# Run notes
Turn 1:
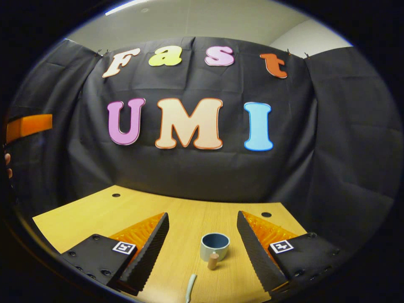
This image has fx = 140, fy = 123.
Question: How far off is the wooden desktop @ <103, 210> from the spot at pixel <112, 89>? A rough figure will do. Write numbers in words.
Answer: eighty-three centimetres

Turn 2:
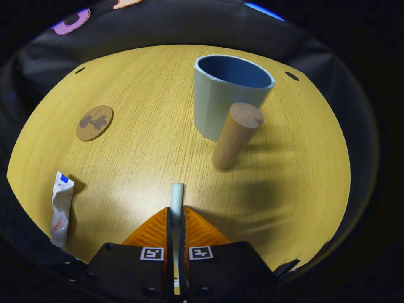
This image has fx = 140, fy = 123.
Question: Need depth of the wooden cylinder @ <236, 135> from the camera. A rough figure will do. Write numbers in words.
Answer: nine centimetres

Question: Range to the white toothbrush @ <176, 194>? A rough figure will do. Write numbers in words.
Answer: fourteen centimetres

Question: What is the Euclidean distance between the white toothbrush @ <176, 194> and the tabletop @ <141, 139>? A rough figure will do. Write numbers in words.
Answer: ten centimetres

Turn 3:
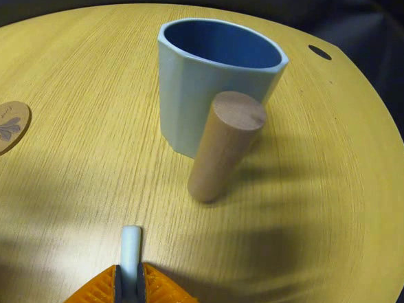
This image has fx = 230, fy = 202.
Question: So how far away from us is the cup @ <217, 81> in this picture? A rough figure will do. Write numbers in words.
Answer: eleven centimetres

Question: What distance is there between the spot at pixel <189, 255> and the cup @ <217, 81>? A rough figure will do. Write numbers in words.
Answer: thirteen centimetres

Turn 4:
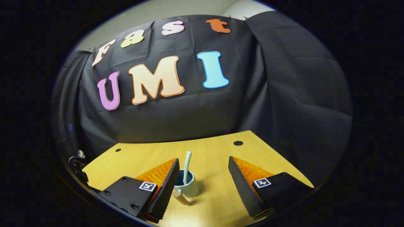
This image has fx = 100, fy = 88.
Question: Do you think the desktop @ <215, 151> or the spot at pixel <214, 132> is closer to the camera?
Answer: the desktop @ <215, 151>

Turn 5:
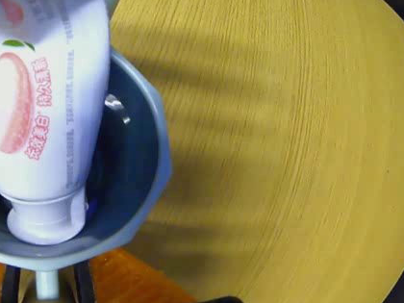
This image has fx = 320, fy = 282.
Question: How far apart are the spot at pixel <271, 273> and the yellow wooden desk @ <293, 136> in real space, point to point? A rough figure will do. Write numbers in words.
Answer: thirteen centimetres

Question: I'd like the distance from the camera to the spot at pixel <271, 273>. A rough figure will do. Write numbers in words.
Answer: twenty-five centimetres

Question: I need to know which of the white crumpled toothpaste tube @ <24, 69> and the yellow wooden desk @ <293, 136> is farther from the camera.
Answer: the yellow wooden desk

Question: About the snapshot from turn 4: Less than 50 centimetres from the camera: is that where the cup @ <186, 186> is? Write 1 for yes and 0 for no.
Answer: 1

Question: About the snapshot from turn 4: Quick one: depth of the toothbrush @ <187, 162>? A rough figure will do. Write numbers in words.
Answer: twenty-four centimetres

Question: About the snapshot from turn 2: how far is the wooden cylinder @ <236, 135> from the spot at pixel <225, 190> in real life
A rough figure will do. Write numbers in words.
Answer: ten centimetres

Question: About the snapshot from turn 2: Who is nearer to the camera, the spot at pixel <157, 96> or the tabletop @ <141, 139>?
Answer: the tabletop @ <141, 139>

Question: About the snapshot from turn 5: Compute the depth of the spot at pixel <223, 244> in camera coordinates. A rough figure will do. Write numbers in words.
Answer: twenty-three centimetres

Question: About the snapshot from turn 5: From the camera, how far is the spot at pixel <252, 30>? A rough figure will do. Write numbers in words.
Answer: twenty-eight centimetres

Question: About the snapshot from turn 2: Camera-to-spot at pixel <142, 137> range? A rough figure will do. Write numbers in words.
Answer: eighteen centimetres

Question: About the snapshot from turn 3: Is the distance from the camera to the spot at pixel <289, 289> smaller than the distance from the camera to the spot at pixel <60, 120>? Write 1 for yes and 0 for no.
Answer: 1

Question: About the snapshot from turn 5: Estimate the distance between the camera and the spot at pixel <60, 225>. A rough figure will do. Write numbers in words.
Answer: nine centimetres

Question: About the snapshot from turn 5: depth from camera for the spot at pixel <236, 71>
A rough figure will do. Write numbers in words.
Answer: twenty-six centimetres

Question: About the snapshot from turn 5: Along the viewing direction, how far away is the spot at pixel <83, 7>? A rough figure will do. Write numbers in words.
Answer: six centimetres

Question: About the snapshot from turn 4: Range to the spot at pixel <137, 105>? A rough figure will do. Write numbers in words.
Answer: fifty-nine centimetres

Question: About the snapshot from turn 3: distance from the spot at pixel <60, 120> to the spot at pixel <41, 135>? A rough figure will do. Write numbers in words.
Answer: three centimetres

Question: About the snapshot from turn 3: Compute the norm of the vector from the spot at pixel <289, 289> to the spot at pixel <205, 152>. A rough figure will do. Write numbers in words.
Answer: fifteen centimetres

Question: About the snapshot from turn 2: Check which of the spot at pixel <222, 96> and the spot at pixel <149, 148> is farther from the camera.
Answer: the spot at pixel <149, 148>

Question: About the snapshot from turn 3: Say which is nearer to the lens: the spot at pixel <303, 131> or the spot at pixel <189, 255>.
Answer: the spot at pixel <189, 255>

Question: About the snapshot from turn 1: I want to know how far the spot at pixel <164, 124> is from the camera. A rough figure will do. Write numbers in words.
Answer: seventy-two centimetres

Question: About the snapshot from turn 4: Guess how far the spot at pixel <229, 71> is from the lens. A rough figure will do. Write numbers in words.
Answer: sixty-one centimetres

